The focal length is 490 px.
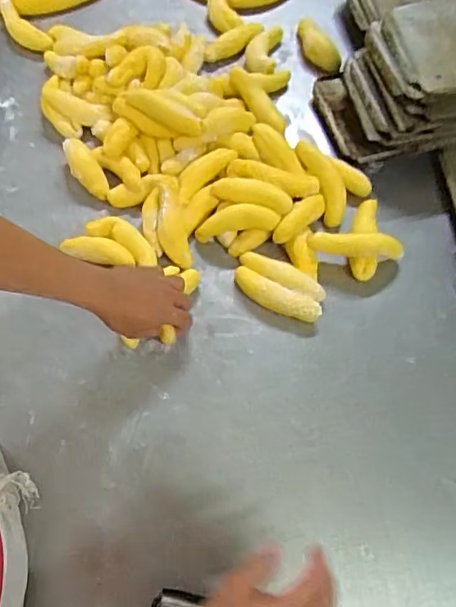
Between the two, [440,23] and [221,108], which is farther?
[440,23]

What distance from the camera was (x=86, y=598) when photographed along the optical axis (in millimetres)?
508

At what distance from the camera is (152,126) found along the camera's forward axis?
0.776 meters

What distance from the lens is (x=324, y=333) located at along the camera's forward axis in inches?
27.29

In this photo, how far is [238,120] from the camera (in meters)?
0.792

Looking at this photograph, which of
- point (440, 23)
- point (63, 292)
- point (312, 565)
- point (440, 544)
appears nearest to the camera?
point (312, 565)

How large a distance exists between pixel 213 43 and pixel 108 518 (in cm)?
79.9

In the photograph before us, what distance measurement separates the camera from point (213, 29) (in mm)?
956

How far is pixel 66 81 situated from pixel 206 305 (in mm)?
452

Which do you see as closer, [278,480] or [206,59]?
[278,480]

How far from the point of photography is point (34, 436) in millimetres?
584

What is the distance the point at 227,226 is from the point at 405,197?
28.8cm

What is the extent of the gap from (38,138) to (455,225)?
0.657 meters

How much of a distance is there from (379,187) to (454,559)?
1.790 ft

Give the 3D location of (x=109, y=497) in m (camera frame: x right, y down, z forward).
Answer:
(-0.147, 0.237, 0.548)

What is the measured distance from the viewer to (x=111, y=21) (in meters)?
0.973

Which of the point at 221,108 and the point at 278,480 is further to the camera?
the point at 221,108

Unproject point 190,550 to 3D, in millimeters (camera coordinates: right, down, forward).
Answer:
(-48, 297, 541)

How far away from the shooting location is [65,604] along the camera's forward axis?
1.641ft

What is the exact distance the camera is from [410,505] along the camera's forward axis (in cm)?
59.6

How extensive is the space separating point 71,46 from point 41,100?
11.6 centimetres

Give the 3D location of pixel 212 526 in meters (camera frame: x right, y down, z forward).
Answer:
(-0.023, 0.270, 0.553)

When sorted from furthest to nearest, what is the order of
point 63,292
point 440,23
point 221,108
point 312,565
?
point 440,23 → point 221,108 → point 63,292 → point 312,565
